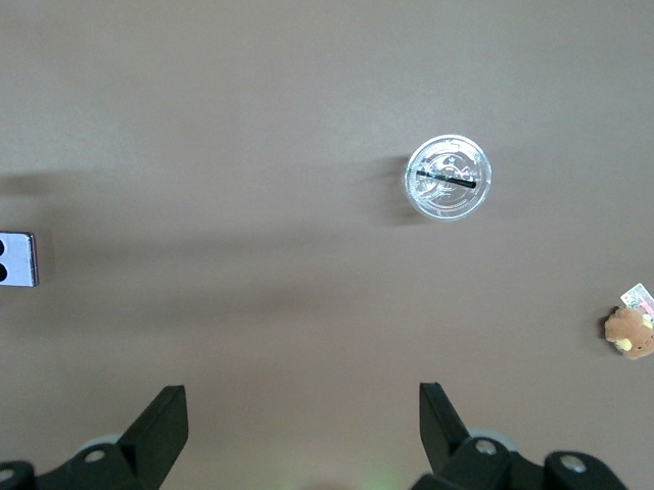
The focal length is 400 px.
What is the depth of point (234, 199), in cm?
60.2
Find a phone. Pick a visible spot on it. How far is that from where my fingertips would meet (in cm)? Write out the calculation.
Where the fingertips would meet: at (303, 390), depth: about 16.4 cm
Phone: at (17, 260), depth: about 61.1 cm
Forward = object depth - fingertip depth = 61.1 - 16.4 = 44.7 cm
Right of the fingertips: about -47.6 cm
Down from the fingertips: about -3.8 cm
Straight-line distance = sqrt(forward^2 + right^2 + down^2) = sqrt(44.7^2 + (-47.6)^2 + (-3.8)^2) = 65.4 cm
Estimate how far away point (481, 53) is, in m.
0.551
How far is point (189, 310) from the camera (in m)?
0.638
